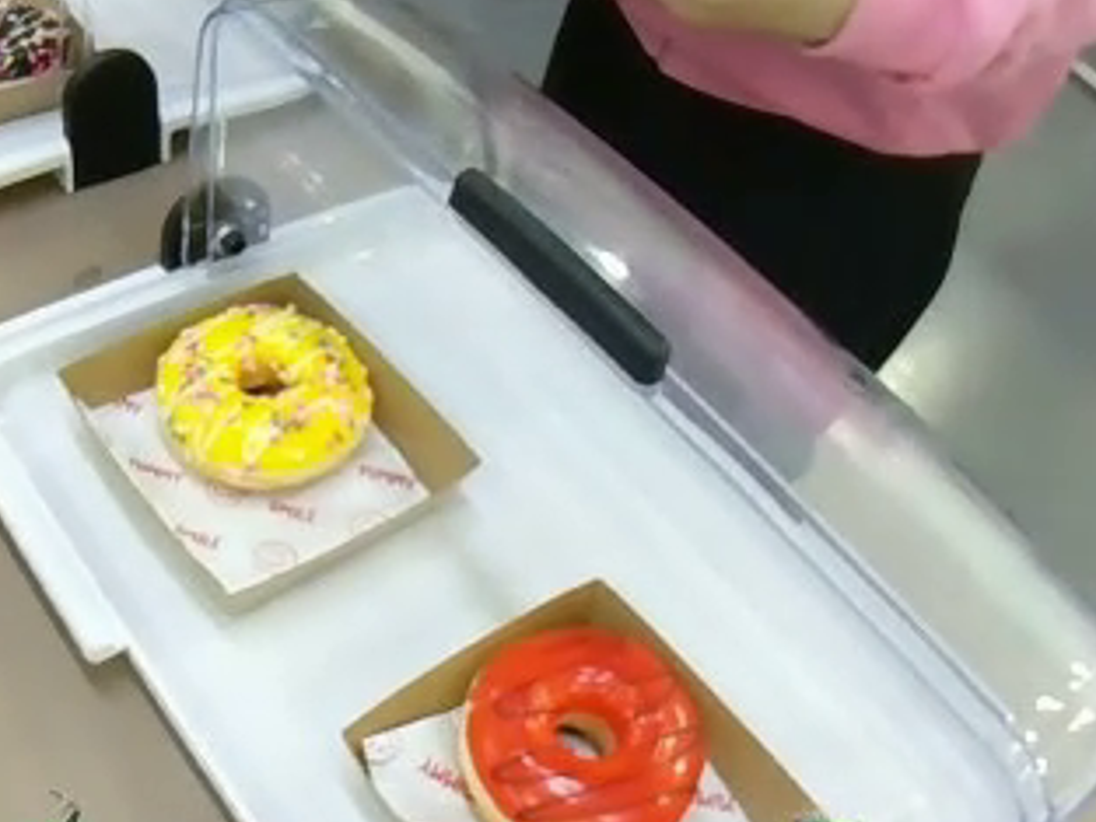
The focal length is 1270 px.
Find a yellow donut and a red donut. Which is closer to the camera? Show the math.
Yellow donut: pixel (264, 390), depth ~ 56.8 cm
Red donut: pixel (586, 739), depth ~ 46.9 cm
Compare the depths: 46.9 < 56.8
Answer: red donut
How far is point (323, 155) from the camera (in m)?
0.592
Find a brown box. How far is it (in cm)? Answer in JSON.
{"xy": [117, 372], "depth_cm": 55.9}
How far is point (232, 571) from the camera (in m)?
0.516
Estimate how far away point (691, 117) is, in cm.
88.2
